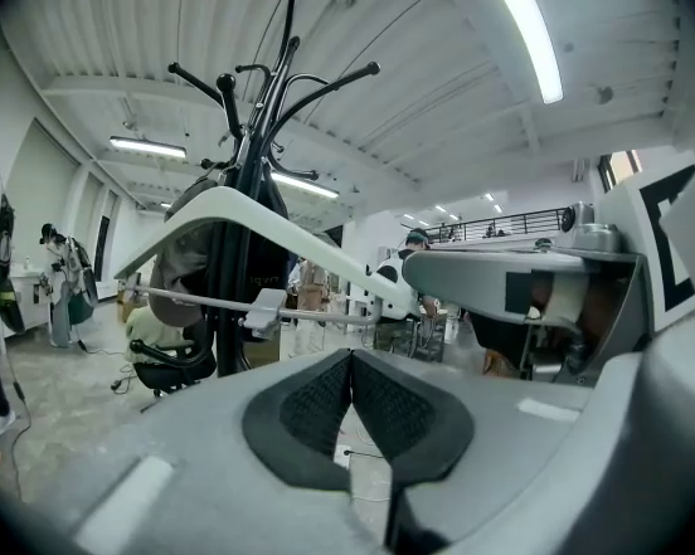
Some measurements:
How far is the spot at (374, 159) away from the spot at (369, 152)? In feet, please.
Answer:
It comes to 0.4 ft.
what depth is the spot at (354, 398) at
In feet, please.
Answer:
It's 0.4 ft away.
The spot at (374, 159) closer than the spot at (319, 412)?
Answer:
no
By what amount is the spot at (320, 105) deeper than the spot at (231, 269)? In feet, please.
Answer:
About 4.3 ft.
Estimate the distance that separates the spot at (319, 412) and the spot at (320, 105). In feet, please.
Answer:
Close to 7.9 ft.
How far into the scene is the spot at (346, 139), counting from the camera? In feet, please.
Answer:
Roughly 6.9 ft.
